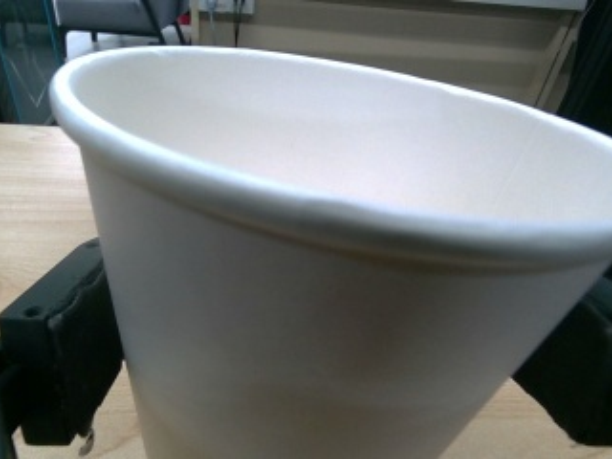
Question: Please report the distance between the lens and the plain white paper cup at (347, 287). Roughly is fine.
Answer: 4 centimetres

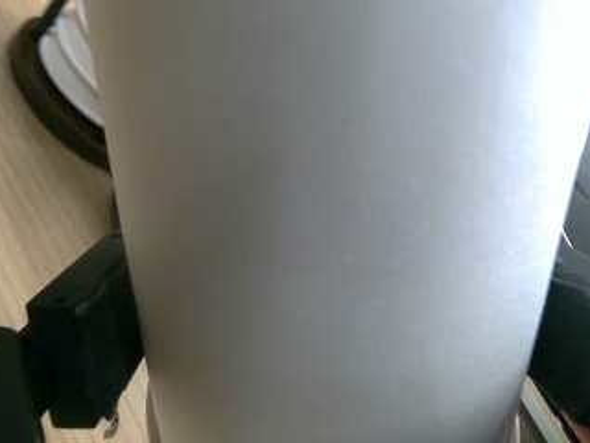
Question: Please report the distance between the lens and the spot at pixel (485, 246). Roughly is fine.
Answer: 5 centimetres

